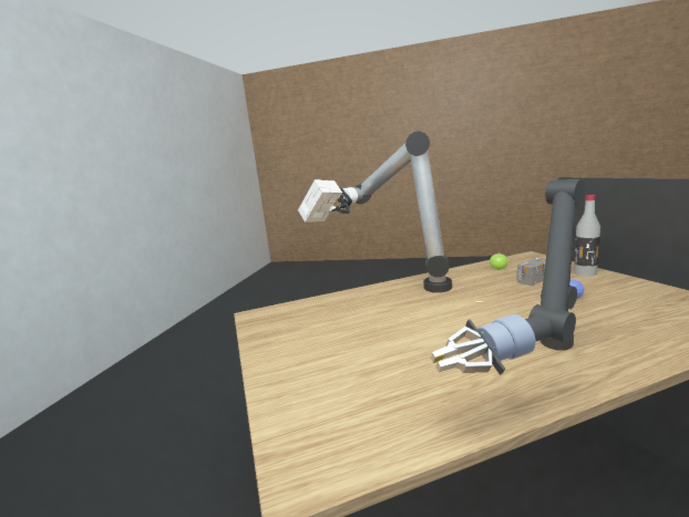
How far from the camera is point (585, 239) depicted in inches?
54.30

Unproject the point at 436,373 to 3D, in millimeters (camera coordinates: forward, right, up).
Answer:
(892, 221, -277)

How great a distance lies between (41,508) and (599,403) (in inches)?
85.20

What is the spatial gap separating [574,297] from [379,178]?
0.805m

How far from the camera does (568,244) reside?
30.51 inches

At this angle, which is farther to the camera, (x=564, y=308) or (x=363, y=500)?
(x=564, y=308)

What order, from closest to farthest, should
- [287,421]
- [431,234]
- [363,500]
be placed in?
[363,500]
[287,421]
[431,234]

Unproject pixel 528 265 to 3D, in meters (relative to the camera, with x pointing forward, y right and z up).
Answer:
(1.380, 0.684, -0.024)

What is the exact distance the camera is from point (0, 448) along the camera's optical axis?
6.578ft

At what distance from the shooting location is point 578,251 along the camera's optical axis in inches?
55.47

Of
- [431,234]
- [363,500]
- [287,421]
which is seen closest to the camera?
[363,500]

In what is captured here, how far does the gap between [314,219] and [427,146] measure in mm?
489

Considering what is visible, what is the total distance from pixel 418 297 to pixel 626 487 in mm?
1104

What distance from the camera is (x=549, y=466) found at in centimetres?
156.0

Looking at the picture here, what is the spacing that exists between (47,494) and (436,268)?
199.9cm

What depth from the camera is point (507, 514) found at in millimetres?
1378

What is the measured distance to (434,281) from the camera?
1407 millimetres

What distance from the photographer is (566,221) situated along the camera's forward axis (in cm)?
80.0

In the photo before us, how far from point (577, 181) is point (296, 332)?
34.11 inches

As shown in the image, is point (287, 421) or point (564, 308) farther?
point (287, 421)

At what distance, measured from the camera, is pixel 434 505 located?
4.726 feet

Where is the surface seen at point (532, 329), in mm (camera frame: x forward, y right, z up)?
(661, 333, -126)

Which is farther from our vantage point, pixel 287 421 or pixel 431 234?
pixel 431 234
